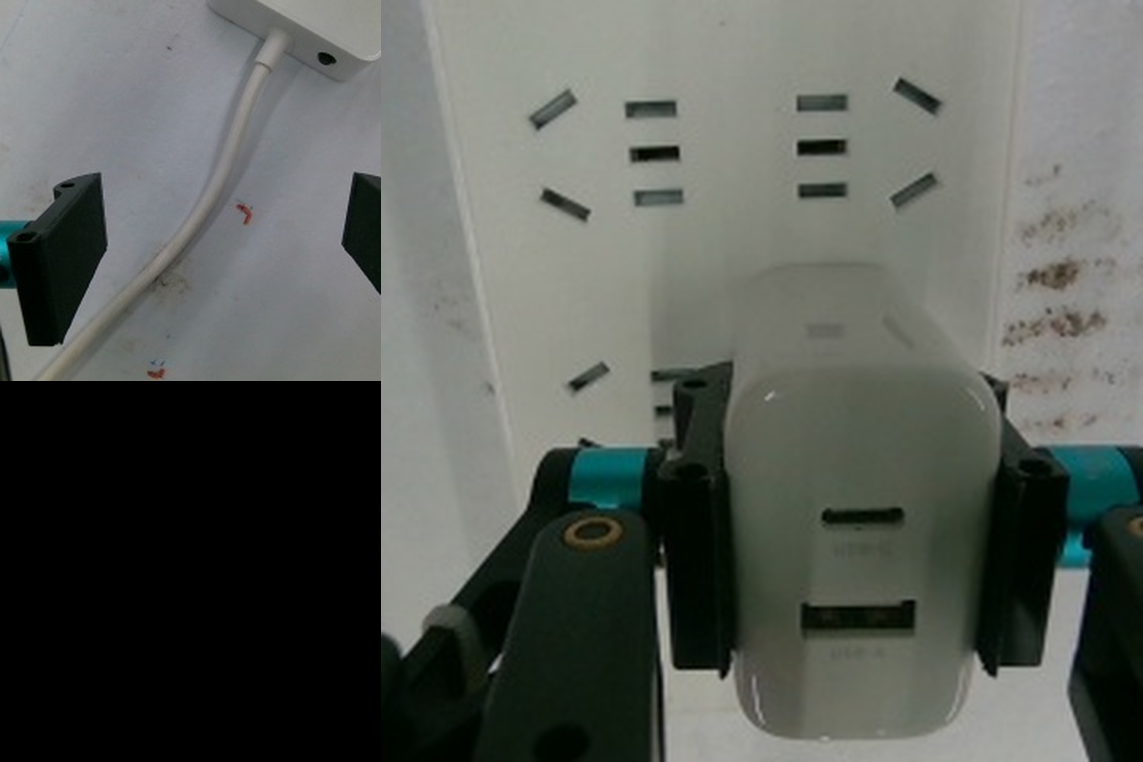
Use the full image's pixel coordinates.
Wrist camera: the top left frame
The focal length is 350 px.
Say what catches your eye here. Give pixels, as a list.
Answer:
- cord [220, 186]

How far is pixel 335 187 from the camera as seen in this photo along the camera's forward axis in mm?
177

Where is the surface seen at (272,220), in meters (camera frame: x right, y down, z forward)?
(0.042, 0.015, 0.177)

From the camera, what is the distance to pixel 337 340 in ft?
0.586

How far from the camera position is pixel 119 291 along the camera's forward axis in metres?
0.179

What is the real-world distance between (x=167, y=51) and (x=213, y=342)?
0.152 m

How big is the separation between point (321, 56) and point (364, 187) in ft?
0.284

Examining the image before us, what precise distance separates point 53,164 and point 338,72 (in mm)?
150

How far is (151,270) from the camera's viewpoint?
0.573ft

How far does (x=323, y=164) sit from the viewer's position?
0.579ft

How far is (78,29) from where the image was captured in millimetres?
177

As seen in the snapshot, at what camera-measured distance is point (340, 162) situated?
0.176 metres

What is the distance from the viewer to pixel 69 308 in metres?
0.082

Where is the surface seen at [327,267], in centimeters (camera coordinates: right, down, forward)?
(7.1, 4.0, 17.8)

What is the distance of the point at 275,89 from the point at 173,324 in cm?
13.2
